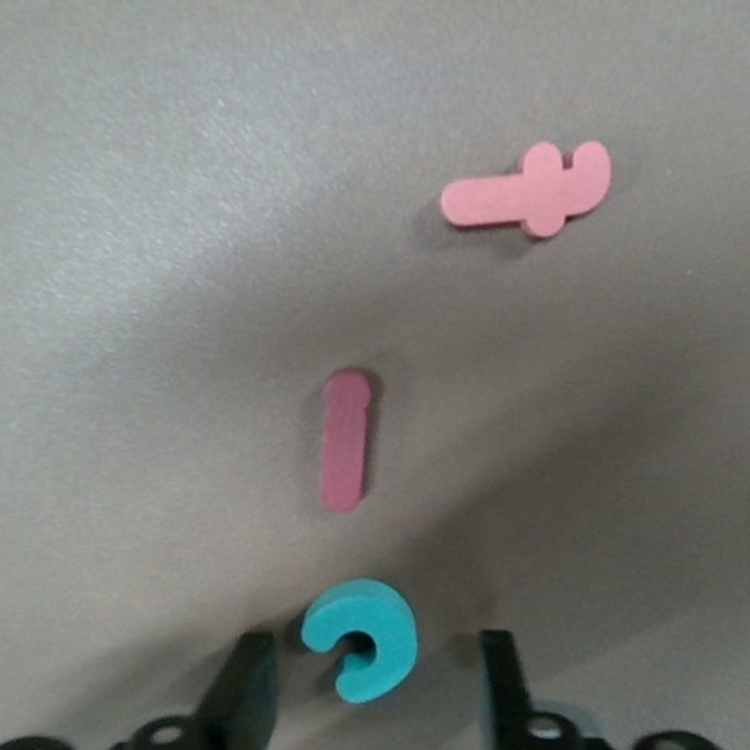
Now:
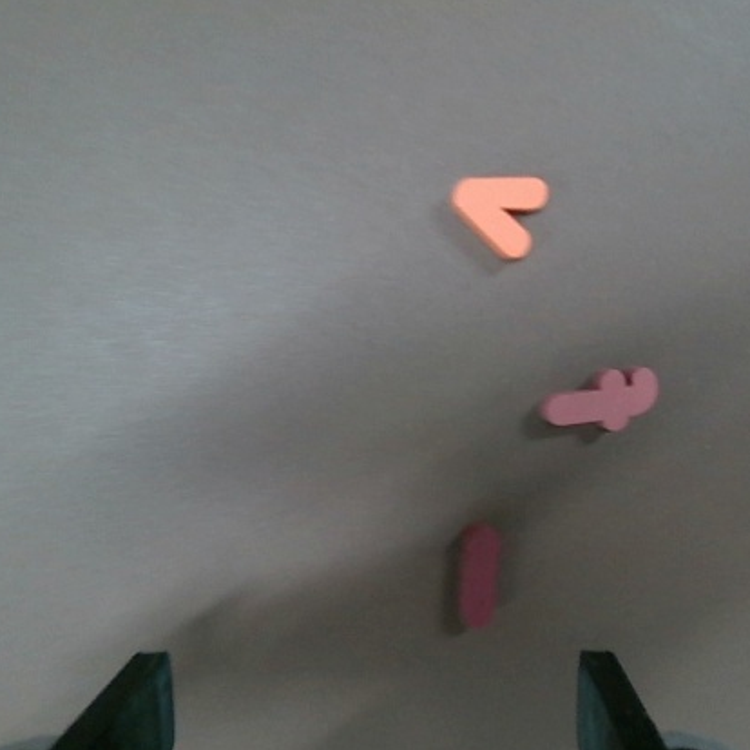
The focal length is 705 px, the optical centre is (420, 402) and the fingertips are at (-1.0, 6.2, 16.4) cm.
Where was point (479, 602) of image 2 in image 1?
[341, 478]
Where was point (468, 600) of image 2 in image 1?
[327, 474]
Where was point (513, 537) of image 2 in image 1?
[400, 391]
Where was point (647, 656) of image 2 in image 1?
[585, 566]
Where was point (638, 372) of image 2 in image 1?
[583, 148]
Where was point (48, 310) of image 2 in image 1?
out of view
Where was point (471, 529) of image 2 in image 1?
[337, 376]
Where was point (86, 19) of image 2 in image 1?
out of view
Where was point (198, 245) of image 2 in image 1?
out of view
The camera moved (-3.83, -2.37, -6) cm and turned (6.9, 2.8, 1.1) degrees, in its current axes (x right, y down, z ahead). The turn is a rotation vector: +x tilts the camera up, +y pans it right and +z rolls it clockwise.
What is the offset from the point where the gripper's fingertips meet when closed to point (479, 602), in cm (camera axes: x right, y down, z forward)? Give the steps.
Same point in image 1: (341, 478)
Lens distortion: small
Corrected for the turn = (341, 478) rotated by (-6.9, -2.8, -1.1) degrees = (306, 568)
Parallax in x = 306 - 479 = -173 px
Pixels from centre = 306 - 420 = -114 px
Depth = (focal length * move right - pixels from centre * move ahead) / parallax = (705 * (-3.83) - (-114) * (-6)) / (-173) = (-2700.15 - 684) / (-173) = -3384.15 / (-173) = 19.6 cm
Right of the camera = (x - centre x) * depth / focal length = (479 - 420) * 19.6 / 705 = 1.6 cm
Down from the camera = (y - centre y) * depth / focal length = (602 - 402) * 19.6 / 705 = 5.6 cm
From the fingertips = (right, down, depth) - fingertips = (1.6, 5.6, 19.6) - (-1.0, 6.2, 16.4) = (2.6, -0.6, 3.2) cm
Between the fingers? no
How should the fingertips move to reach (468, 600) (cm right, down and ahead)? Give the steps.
Same point in image 1: (327, 474)
Lens distortion: small
Corrected for the turn = (327, 474) rotated by (-6.9, -2.8, -1.1) degrees = (292, 564)
Parallax in x = 292 - 468 = -176 px
Pixels from centre = 292 - 420 = -128 px
Depth = (focal length * move right - pixels from centre * move ahead) / parallax = (705 * (-3.83) - (-128) * (-6)) / (-176) = (-2700.15 - 768) / (-176) = -3468.15 / (-176) = 19.7 cm
Right of the camera = (x - centre x) * depth / focal length = (468 - 420) * 19.7 / 705 = 1.3 cm
Down from the camera = (y - centre y) * depth / focal length = (600 - 402) * 19.7 / 705 = 5.5 cm
From the fingertips = (right, down, depth) - fingertips = (1.3, 5.5, 19.7) - (-1.0, 6.2, 16.4) = (2.3, -0.7, 3.3) cm
Between the fingers? no
